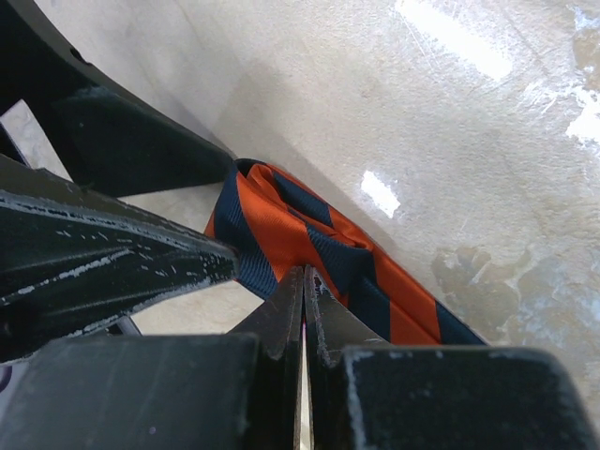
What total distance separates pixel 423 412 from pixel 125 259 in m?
0.11

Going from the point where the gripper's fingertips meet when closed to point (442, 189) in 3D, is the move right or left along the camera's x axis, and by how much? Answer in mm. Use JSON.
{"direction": "right", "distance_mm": 52}

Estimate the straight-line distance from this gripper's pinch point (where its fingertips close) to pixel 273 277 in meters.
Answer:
0.01

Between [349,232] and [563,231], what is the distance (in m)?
0.07

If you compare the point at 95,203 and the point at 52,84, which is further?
the point at 52,84

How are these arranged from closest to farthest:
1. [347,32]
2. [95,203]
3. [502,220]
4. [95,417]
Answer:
1. [95,417]
2. [95,203]
3. [502,220]
4. [347,32]

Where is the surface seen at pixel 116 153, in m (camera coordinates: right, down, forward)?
(-0.087, -0.035, 0.167)

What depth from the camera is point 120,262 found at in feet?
0.38

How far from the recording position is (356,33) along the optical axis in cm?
14.7

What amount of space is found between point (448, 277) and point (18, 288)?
145mm

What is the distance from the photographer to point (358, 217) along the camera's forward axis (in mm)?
157

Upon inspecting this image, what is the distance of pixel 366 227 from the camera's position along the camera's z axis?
15.6 centimetres

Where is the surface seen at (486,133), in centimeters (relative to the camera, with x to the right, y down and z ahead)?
(6.2, -3.4, 12.8)

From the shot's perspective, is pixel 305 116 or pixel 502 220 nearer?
pixel 502 220

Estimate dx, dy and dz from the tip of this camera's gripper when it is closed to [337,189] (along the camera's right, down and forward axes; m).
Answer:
(0.014, -0.036, 0.011)

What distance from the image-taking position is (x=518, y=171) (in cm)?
12.4

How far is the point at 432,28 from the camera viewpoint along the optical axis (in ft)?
0.43

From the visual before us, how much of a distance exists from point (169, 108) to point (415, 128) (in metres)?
0.14

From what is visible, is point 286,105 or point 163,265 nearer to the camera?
point 163,265

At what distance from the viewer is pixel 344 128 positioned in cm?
15.5

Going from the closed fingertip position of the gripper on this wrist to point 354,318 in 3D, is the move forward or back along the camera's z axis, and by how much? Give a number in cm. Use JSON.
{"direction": "back", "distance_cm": 5.6}

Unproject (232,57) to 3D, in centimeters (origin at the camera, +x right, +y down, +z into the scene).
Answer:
(-3.7, -8.5, 18.1)

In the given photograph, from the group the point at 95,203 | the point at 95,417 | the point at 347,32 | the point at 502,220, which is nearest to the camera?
the point at 95,417

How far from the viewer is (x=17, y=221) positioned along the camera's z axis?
3.93 inches

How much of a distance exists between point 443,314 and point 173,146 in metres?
0.14

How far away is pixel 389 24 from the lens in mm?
140

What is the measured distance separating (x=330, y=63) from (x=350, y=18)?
1.8 cm
